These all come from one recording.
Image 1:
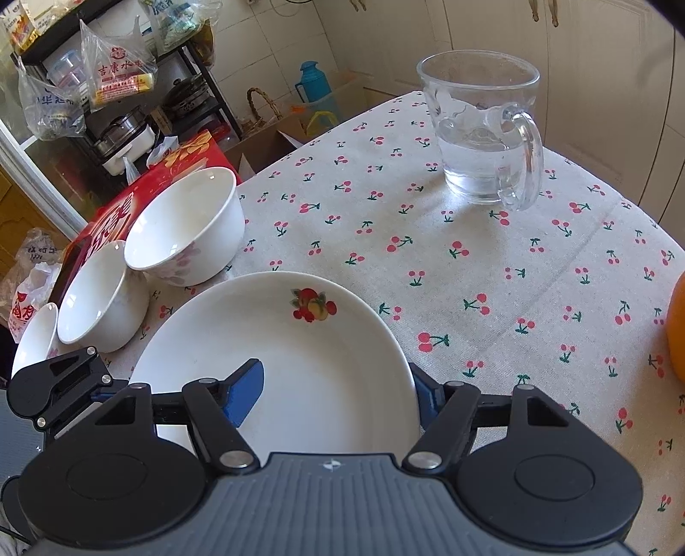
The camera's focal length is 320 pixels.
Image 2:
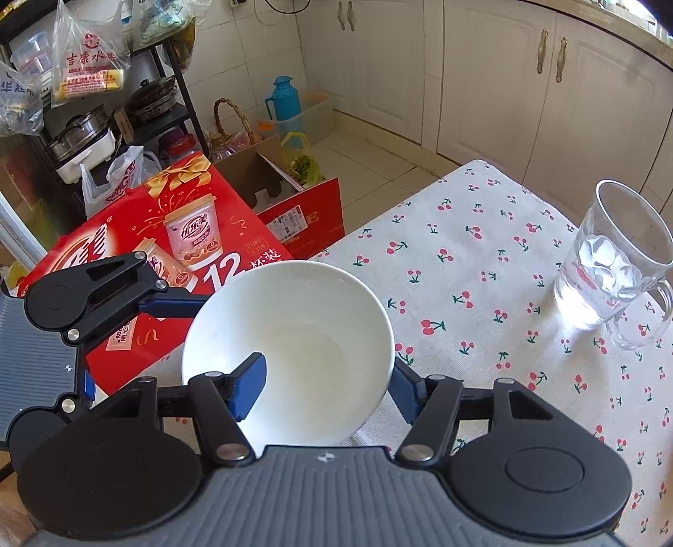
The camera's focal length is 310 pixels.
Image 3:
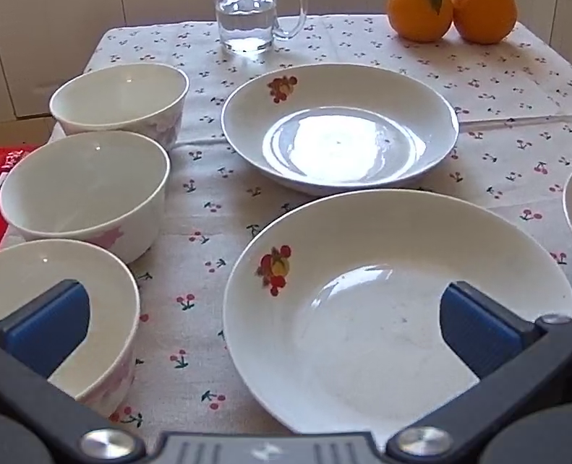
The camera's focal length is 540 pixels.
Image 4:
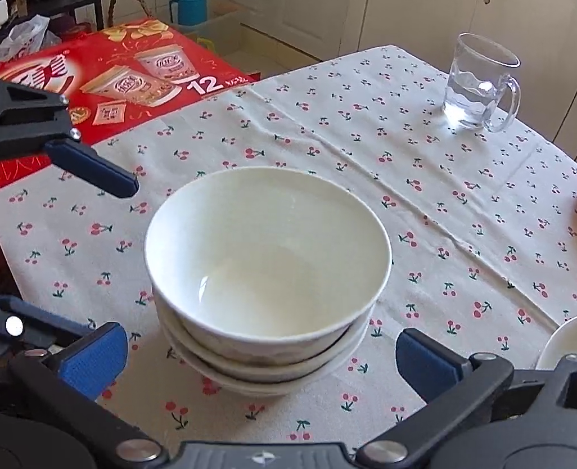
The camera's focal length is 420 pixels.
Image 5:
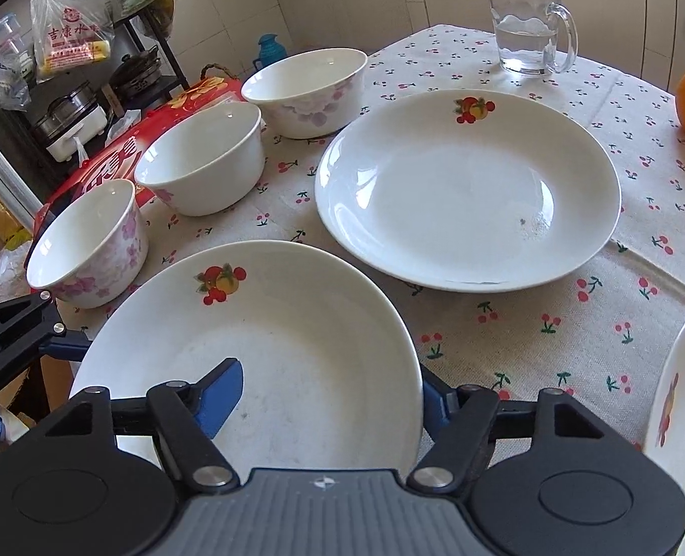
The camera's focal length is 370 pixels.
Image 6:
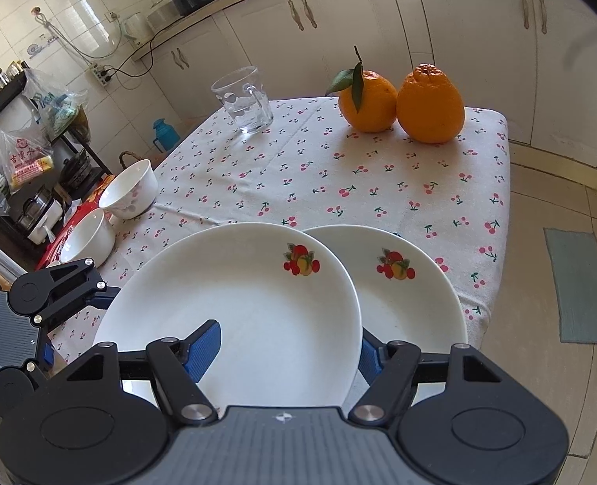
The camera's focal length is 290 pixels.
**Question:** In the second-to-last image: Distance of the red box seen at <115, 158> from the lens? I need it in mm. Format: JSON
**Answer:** {"answer_mm": 491}

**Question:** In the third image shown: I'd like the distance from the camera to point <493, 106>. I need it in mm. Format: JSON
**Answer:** {"answer_mm": 472}

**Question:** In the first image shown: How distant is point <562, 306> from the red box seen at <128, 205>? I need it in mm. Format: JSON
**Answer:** {"answer_mm": 629}

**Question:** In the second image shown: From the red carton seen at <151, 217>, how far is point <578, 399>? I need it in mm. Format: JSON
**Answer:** {"answer_mm": 491}

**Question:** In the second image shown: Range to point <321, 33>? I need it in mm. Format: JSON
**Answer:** {"answer_mm": 1087}

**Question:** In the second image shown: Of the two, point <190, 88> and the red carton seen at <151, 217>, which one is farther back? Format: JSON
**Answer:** {"answer": "point <190, 88>"}

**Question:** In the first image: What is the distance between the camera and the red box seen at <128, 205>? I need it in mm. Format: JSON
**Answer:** {"answer_mm": 481}

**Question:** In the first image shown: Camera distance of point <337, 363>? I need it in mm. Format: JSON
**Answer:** {"answer_mm": 152}

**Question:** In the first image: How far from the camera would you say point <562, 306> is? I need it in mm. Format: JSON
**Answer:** {"answer_mm": 151}

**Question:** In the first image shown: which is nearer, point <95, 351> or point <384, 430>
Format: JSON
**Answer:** {"answer": "point <384, 430>"}

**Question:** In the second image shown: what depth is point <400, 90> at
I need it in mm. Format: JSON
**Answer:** {"answer_mm": 1024}

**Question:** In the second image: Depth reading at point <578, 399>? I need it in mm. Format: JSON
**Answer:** {"answer_mm": 158}

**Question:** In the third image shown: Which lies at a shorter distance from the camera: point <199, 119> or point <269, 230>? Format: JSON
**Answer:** {"answer": "point <269, 230>"}

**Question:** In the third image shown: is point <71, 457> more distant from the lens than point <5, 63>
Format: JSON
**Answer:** {"answer": false}

